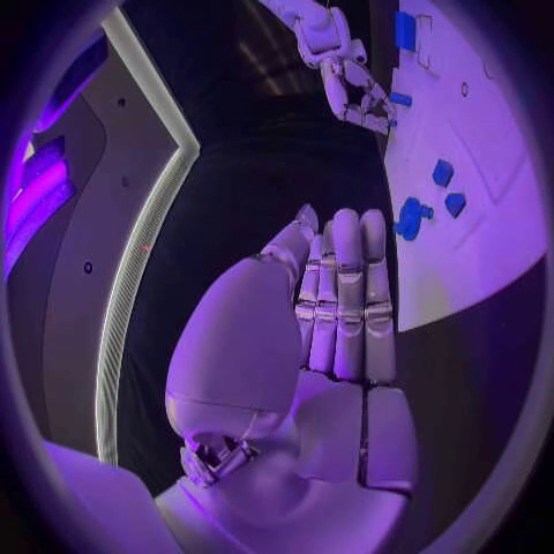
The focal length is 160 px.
- the spot at (182, 127) depth value: 143.3cm
- estimated depth of the spot at (257, 238): 89.4cm
- the spot at (367, 148) camera range: 77.7cm
- the spot at (173, 193) distance from lens: 144.8cm
- Distance (the spot at (224, 210), the spot at (182, 127)): 144.0cm
- the spot at (150, 349) depth estimate: 104.0cm
- depth of the spot at (282, 192): 92.2cm
- lens-to-spot at (224, 210) distance: 107.0cm
